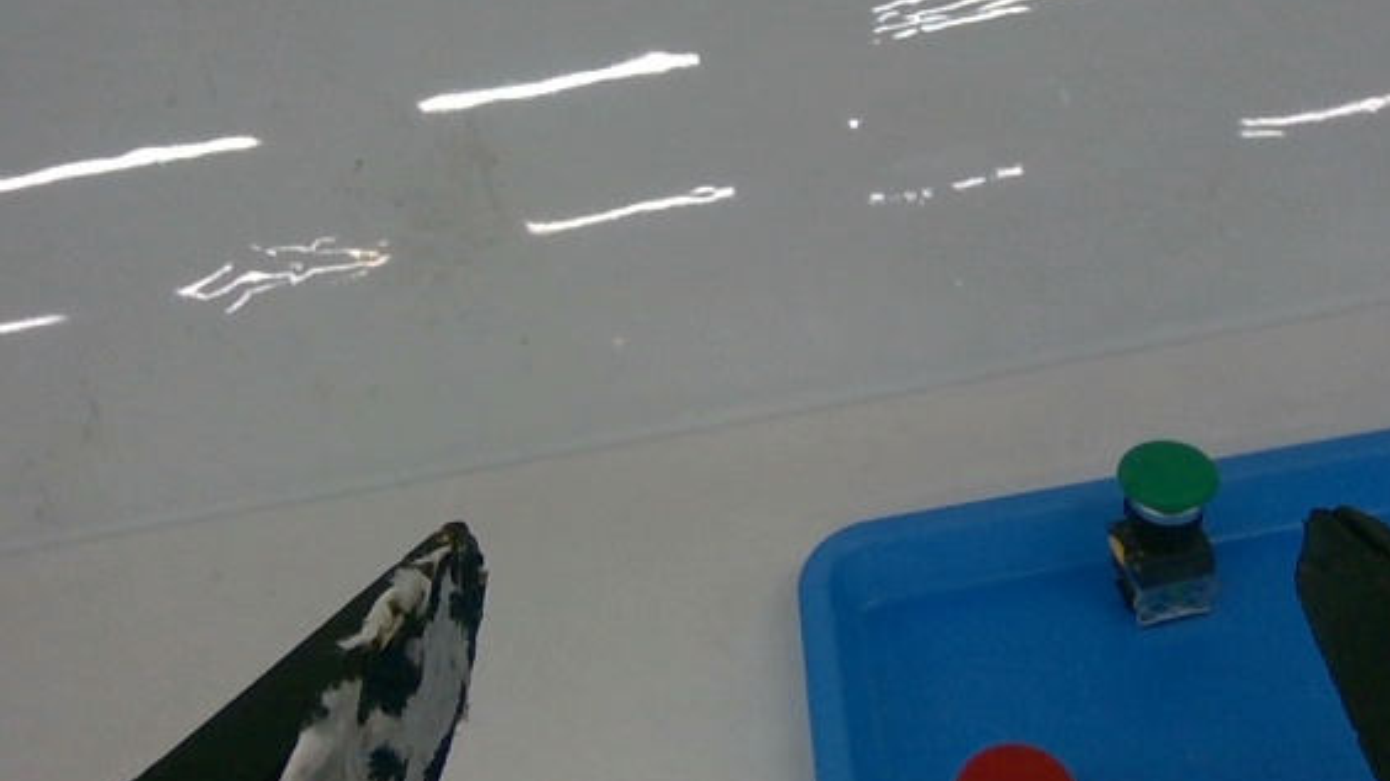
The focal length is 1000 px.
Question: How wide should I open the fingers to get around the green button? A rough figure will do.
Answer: 4 centimetres

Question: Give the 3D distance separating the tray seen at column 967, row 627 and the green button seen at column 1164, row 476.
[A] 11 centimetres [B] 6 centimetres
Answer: A

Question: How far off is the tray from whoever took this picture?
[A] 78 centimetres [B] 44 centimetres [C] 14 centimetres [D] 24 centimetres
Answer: B

